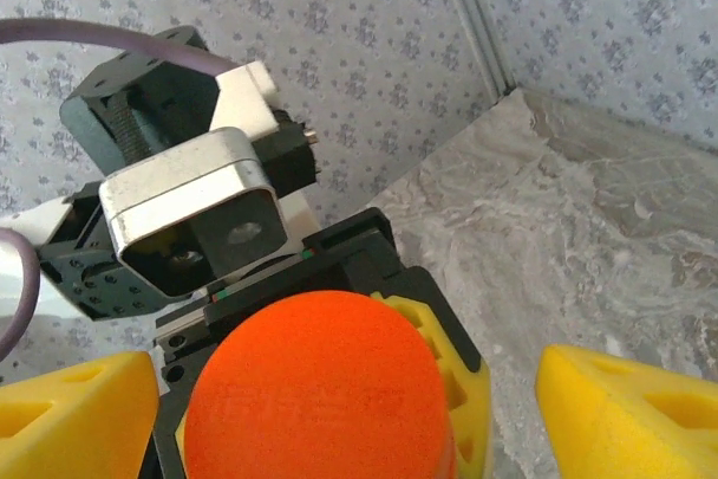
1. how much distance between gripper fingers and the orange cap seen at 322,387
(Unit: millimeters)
14 mm.
